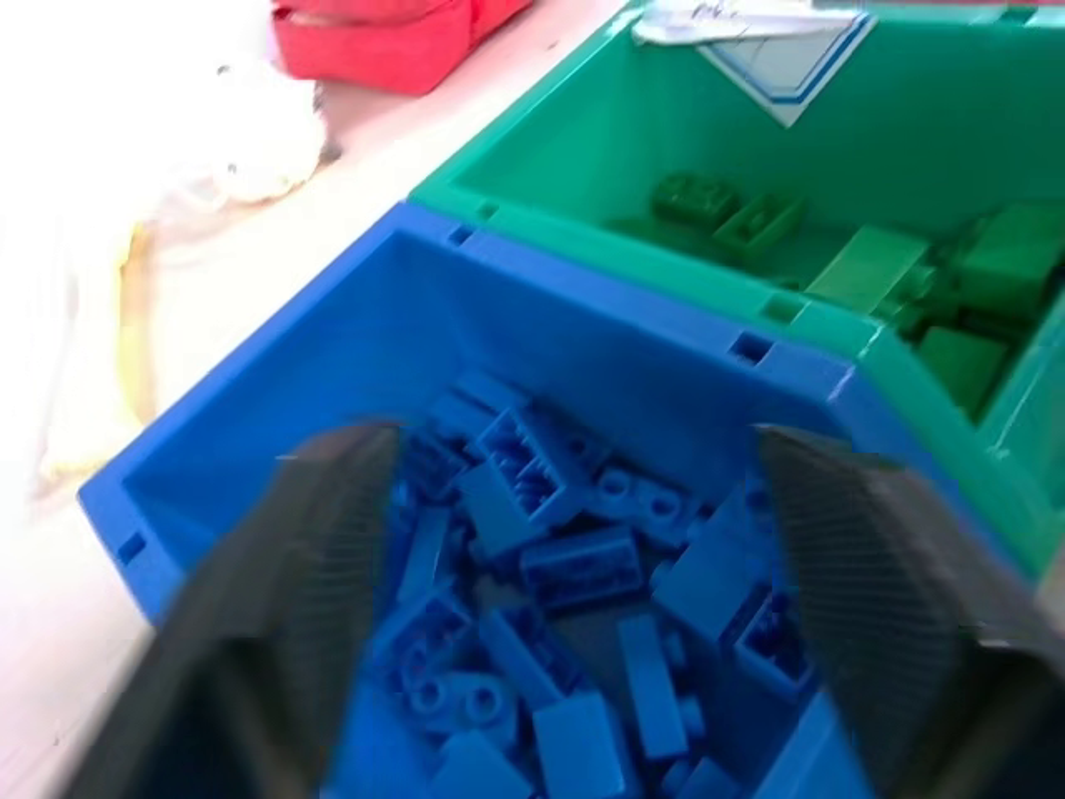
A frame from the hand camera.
> How wide do my fingers need to spread to hold the blue block @ (586, 566), in centimetres? Use a full sentence.
Edge to edge, the blue block @ (586, 566) spans 1.9 cm.
> How long is the blue block @ (586, 566) physically, in centimetres? Use a full sentence.
Measured along its longest side, the blue block @ (586, 566) is about 3.5 cm.
> Of the slimmer green block @ (962, 358) and the blue brick @ (668, 719), which sits deeper in the scene? Use a full sentence.
Of the slimmer green block @ (962, 358) and the blue brick @ (668, 719), the more remote from the camera is the slimmer green block.
> What's the z-distance of the blue block @ (586, 566) from the camera, in centimetres? Use a full sentence.
The blue block @ (586, 566) is at a depth of 19.2 cm.
